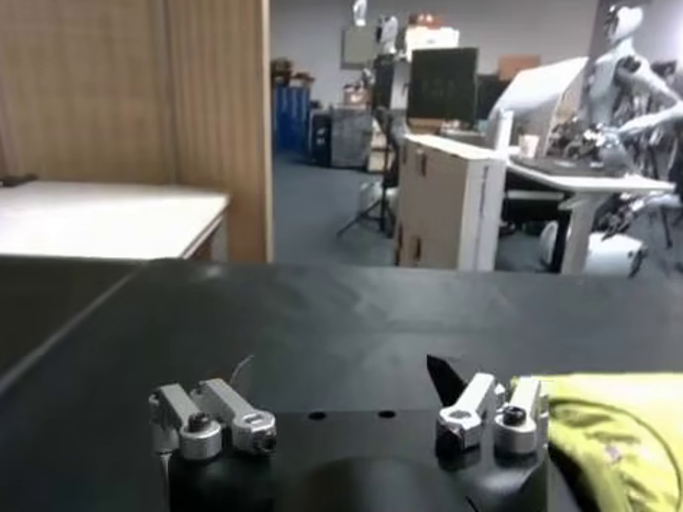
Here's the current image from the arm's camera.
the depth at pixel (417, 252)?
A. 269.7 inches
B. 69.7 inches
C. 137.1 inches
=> B
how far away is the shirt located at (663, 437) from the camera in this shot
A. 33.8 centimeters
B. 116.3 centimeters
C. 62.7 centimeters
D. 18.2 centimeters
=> A
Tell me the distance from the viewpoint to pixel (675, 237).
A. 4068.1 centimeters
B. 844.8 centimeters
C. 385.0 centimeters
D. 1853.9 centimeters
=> C
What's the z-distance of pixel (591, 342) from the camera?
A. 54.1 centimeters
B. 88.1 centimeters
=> A
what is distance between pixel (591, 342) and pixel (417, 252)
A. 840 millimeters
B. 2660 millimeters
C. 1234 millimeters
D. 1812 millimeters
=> C
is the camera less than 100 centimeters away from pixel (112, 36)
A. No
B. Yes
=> A
